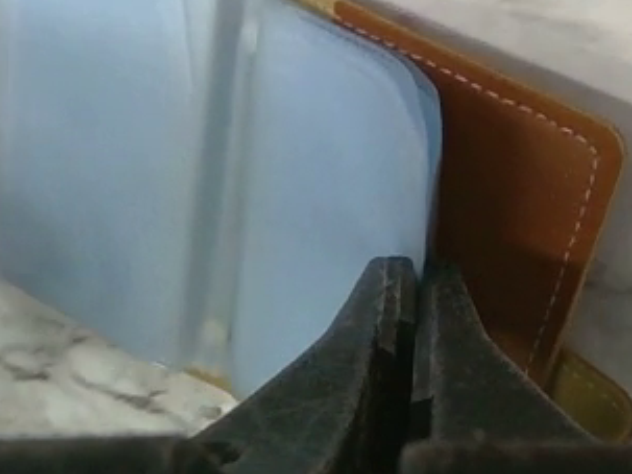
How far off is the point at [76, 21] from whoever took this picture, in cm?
19.2 centimeters
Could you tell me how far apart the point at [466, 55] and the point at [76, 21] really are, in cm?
8.4 centimeters
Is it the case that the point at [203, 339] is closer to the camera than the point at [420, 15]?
no
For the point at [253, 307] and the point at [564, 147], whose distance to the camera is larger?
the point at [253, 307]
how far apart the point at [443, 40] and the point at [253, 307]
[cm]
7.3 centimeters
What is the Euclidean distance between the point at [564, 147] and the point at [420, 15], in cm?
3.5 centimeters
